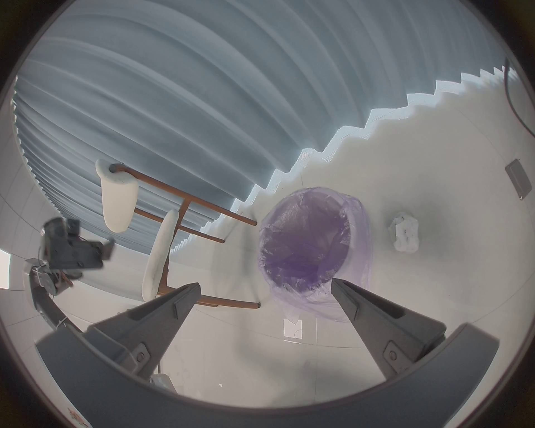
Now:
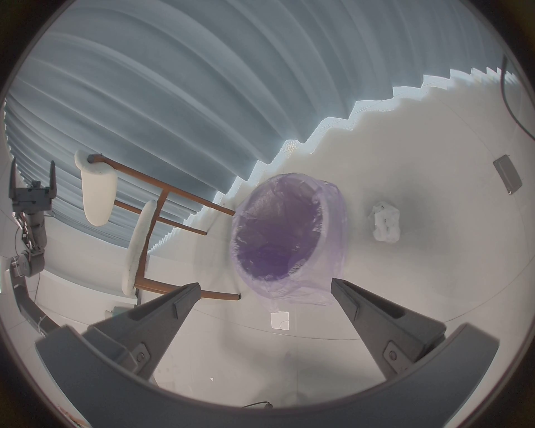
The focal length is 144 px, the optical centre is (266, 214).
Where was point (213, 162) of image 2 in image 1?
[232, 171]
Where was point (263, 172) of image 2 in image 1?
[281, 180]
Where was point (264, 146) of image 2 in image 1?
[282, 155]
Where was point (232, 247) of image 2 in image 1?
[259, 259]
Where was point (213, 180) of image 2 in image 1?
[232, 188]
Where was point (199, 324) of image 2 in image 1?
[216, 330]
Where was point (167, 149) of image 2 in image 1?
[186, 159]
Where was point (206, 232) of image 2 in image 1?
[223, 240]
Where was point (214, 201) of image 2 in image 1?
[232, 209]
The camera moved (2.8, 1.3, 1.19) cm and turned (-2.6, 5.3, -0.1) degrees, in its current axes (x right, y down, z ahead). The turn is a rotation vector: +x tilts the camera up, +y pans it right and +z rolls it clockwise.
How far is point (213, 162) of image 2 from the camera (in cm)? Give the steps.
Match in image 1: (232, 171)
Lens distortion: small
Corrected for the turn = (232, 171) rotated by (2.6, -5.3, 0.1) degrees = (217, 162)
Disparity in x = 217 − 213 = 4 px, too small to triangulate
Depth ≈ 77.9 cm
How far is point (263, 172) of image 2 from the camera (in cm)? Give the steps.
Match in image 1: (281, 180)
Lens distortion: small
Corrected for the turn = (281, 180) rotated by (2.6, -5.3, 0.1) degrees = (268, 173)
Disparity in x = 268 − 263 = 5 px, too small to triangulate
Depth ≈ 79.0 cm
